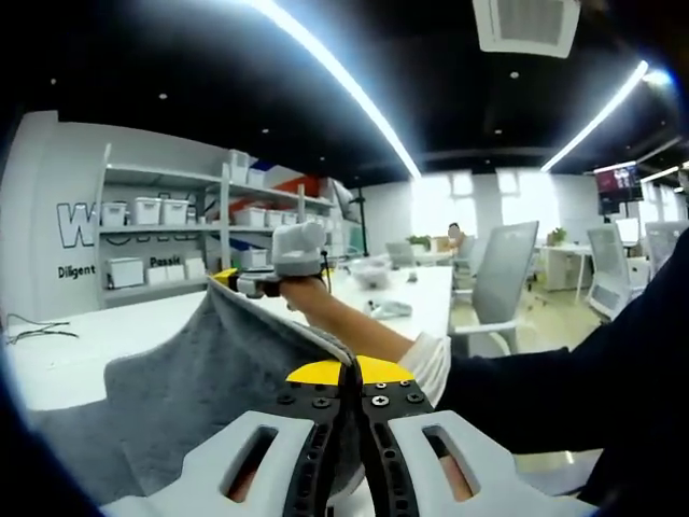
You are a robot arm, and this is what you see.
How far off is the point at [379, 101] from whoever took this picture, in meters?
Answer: Roughly 2.52 meters.
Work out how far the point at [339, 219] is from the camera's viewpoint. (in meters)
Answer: Roughly 5.02 meters.
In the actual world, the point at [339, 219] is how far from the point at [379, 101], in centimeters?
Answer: Roughly 285 centimeters.
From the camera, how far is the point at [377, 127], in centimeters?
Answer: Roughly 317 centimeters.
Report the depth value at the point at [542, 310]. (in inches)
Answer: Roughly 86 inches.
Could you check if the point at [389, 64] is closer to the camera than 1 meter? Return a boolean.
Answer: False
